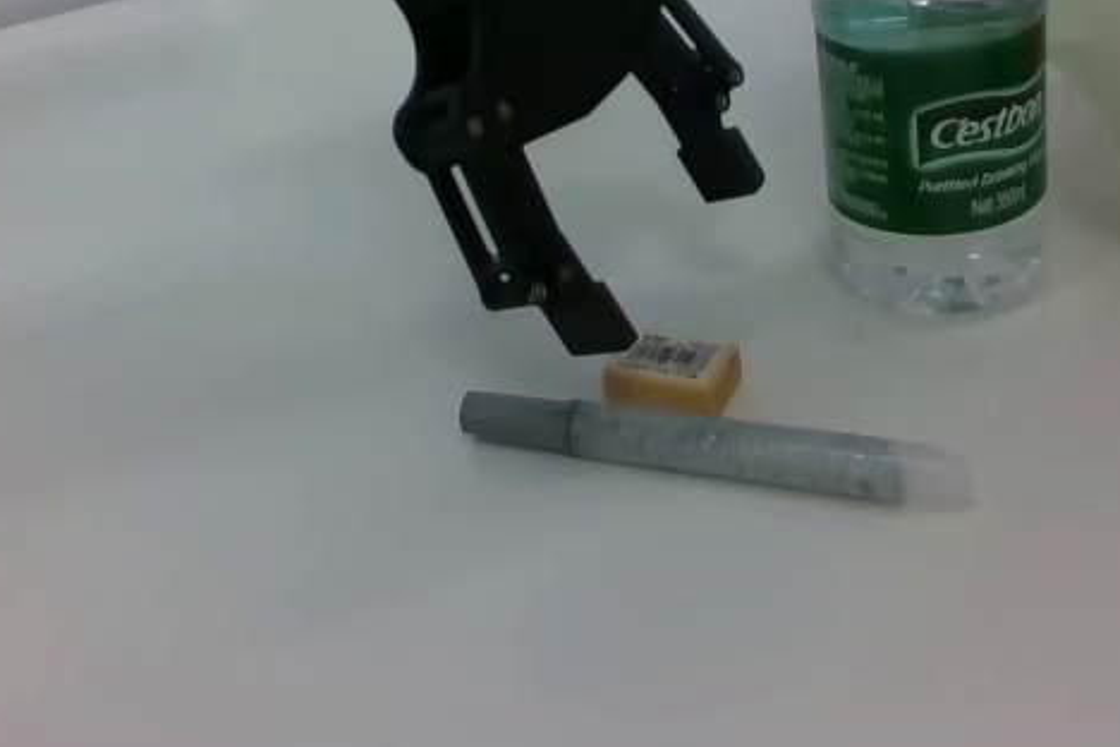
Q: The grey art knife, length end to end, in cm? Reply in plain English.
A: The physical length of the grey art knife comes to roughly 13.2 centimetres.
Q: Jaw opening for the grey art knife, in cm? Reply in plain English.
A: A gripper closing on the grey art knife needs an opening of about 1.6 centimetres.
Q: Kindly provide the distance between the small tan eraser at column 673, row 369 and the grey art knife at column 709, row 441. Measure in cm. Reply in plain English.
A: Going straight from the small tan eraser to the grey art knife covers 2.9 centimetres.
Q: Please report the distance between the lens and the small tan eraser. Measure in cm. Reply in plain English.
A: Relative to the camera, the small tan eraser sits at a depth of 38.9 centimetres.
